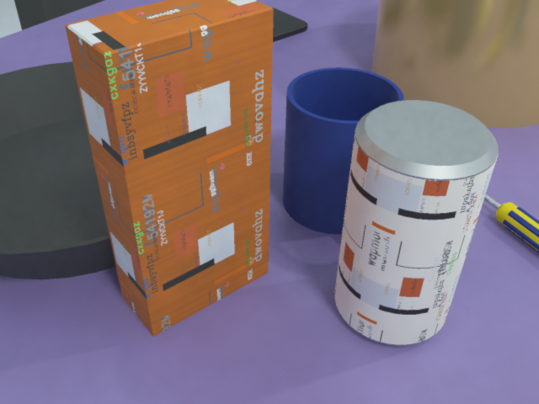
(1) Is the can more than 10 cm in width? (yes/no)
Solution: No
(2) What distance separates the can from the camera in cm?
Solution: About 26.2 cm
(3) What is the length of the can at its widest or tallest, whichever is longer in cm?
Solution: About 13.2 cm
